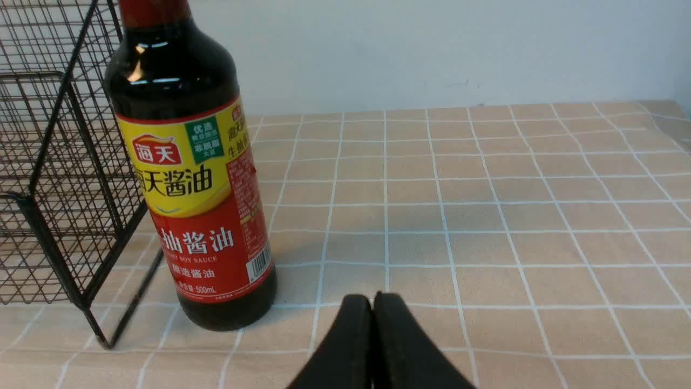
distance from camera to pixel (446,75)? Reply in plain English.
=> In this image, the depth of pixel (446,75) is roughly 54.4 cm.
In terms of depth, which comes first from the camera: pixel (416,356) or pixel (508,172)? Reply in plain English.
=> Between pixel (416,356) and pixel (508,172), the one that comes first in depth is pixel (416,356).
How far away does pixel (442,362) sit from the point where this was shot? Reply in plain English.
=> Measured from the camera, pixel (442,362) is 8.4 cm away.
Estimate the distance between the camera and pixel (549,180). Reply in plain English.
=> By my estimate, pixel (549,180) is 43.1 cm from the camera.
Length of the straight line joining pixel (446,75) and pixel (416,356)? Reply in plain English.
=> The vector from pixel (446,75) to pixel (416,356) has a length of 49.7 cm.
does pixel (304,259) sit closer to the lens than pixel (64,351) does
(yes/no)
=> No.
